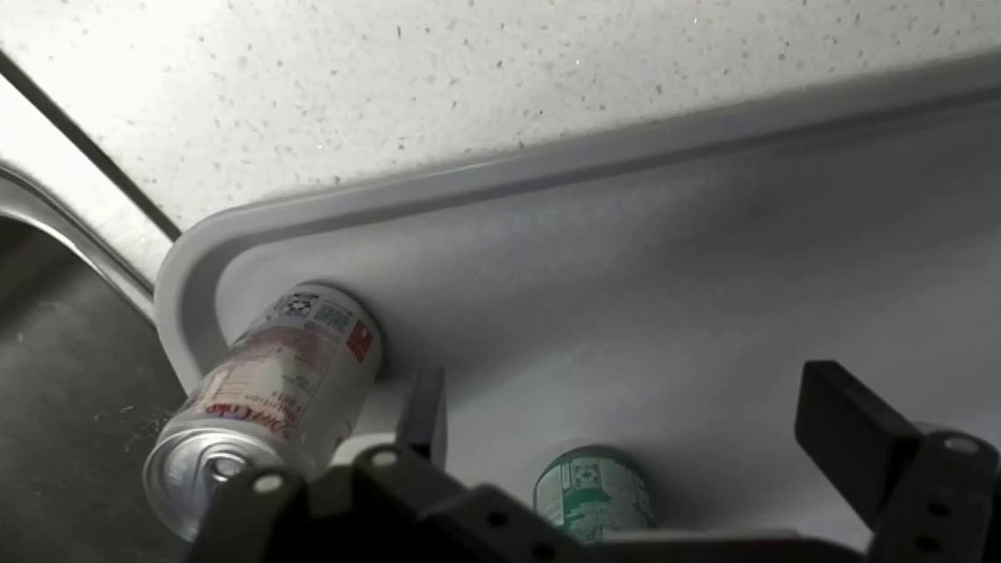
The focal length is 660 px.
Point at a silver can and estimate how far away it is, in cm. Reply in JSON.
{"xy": [277, 378], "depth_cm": 22.2}
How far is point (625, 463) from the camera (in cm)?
32.5
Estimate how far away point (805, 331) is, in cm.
29.0
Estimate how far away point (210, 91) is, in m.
0.262
